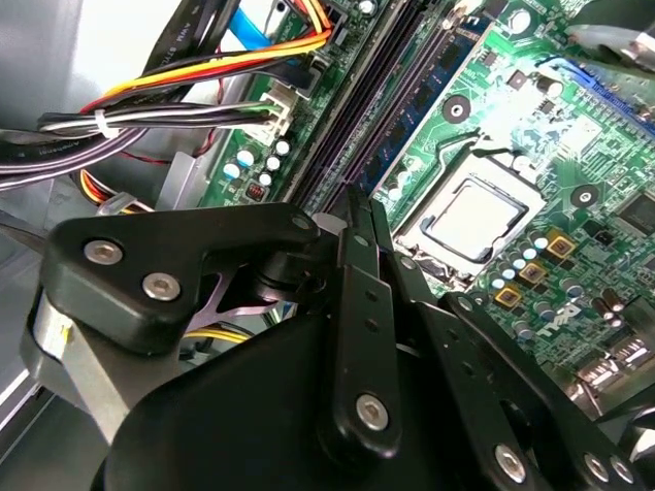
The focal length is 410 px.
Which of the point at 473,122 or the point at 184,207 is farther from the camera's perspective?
the point at 184,207

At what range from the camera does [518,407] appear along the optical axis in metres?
0.096

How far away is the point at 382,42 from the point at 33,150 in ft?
0.428

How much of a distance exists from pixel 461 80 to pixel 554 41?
0.037 metres

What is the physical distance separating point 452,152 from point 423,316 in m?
0.110

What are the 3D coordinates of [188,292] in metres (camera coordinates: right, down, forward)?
(-0.025, 0.009, 0.074)

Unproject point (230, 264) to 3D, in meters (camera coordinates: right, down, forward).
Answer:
(-0.023, 0.005, 0.097)

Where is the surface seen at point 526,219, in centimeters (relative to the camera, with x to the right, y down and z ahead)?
(9.4, -1.2, 19.1)

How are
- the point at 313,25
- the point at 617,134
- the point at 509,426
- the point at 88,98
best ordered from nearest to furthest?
1. the point at 509,426
2. the point at 313,25
3. the point at 617,134
4. the point at 88,98

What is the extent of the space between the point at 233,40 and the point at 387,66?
60 mm

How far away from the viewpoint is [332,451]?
60mm

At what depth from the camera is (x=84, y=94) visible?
0.204 meters

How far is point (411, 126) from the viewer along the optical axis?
0.585 ft

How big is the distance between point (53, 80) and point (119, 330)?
7.64 inches

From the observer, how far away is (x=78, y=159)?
0.143 meters

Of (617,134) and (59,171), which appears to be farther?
(617,134)

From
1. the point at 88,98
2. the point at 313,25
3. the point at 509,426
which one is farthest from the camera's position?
the point at 88,98

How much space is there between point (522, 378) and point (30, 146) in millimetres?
164

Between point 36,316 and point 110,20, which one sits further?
point 110,20

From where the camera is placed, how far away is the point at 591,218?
0.195 meters

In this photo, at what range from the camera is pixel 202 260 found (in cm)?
8.4

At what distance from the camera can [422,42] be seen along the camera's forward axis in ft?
0.526

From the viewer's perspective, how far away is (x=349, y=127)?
179mm
